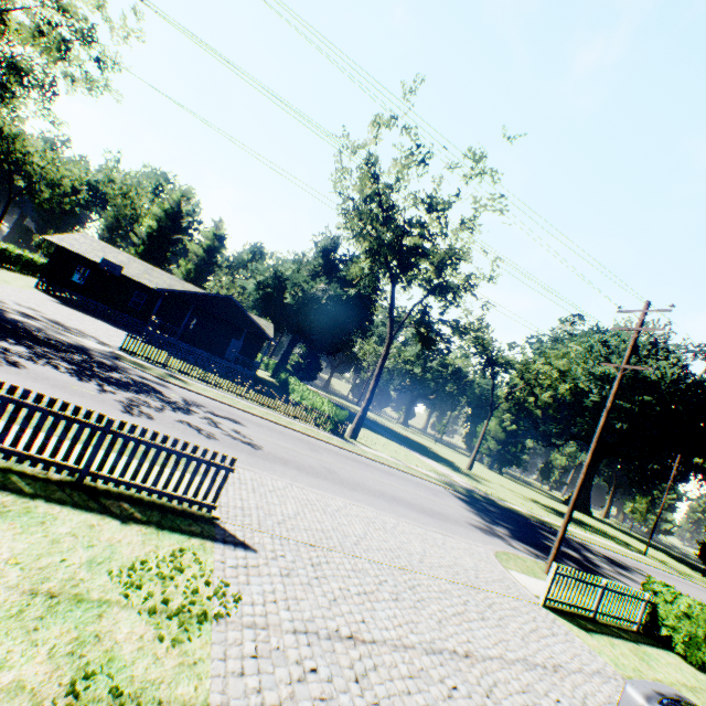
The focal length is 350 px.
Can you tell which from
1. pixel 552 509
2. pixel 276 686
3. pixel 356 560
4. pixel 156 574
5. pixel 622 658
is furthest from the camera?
pixel 552 509

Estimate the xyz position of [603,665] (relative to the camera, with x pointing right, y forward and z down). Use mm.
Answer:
(6065, 8531, 7558)

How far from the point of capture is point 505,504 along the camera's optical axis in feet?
94.9

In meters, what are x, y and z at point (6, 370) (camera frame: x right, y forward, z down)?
(-9.87, 10.04, 0.49)

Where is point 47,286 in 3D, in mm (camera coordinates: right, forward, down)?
(-26840, 31062, -5873)

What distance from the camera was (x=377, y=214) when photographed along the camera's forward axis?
29.3 metres

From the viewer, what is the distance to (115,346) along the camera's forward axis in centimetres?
2103

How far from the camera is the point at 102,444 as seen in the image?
6355mm

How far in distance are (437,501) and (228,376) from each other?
14274 mm

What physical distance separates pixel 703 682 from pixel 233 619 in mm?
14389

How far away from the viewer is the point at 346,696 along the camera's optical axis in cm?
448

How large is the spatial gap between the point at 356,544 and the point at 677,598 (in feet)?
39.3

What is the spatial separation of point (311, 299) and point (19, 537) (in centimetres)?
4410

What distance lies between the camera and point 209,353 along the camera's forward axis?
106 ft

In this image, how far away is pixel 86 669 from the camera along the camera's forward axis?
3473 mm

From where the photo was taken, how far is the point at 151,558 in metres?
5.33

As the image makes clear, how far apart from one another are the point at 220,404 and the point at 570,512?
1658cm

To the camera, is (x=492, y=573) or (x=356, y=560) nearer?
(x=356, y=560)

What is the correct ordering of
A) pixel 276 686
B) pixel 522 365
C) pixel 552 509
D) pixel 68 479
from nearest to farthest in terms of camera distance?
pixel 276 686, pixel 68 479, pixel 552 509, pixel 522 365

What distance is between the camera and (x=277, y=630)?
5043 mm

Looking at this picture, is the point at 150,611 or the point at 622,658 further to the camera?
the point at 622,658

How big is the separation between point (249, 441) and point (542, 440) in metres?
79.3

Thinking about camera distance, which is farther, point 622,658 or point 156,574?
point 622,658
